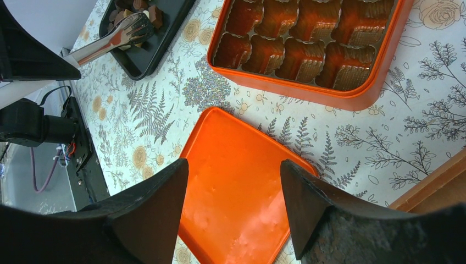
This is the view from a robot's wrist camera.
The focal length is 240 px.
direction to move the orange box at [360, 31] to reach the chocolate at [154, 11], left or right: left
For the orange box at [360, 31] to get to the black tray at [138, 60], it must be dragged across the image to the left.
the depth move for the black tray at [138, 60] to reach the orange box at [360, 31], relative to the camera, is closer
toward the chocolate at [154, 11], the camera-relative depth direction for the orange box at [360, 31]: farther
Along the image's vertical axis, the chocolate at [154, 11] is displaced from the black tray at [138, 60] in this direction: up.
